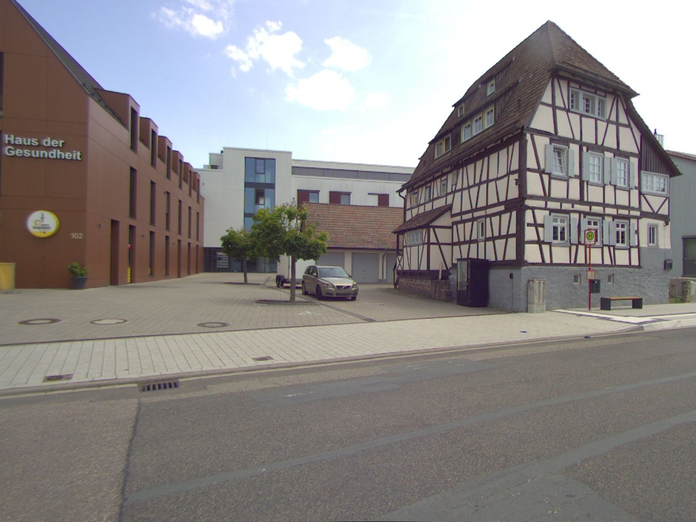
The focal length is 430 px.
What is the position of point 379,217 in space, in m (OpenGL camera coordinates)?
(2.62, 3.40, -34.93)

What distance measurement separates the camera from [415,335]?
9784 mm

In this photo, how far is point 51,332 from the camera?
8.86 meters

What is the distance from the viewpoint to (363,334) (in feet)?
32.0

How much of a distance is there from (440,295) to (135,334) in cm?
1338

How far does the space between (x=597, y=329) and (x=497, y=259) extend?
5854 mm

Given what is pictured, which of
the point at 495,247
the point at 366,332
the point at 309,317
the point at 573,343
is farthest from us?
the point at 495,247

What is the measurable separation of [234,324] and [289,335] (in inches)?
61.0

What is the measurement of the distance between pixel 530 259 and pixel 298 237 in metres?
8.66

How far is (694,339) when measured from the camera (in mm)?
9292

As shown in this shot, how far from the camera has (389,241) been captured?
33.0m

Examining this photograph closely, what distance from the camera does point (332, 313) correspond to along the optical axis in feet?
41.7

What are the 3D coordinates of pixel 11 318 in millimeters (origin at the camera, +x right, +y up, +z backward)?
(-7354, -1223, -9963)

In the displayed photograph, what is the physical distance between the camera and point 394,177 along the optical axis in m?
47.0

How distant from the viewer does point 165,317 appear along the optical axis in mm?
10963

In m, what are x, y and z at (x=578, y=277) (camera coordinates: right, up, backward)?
(9.40, -0.65, -16.79)

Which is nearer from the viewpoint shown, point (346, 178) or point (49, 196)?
point (49, 196)

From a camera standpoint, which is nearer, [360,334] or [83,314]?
[360,334]

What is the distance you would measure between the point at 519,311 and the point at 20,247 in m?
18.9

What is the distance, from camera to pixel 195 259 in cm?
4099

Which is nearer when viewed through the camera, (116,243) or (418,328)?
(418,328)

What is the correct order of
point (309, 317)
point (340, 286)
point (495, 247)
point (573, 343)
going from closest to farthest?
point (573, 343), point (309, 317), point (495, 247), point (340, 286)

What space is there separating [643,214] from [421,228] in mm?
10136
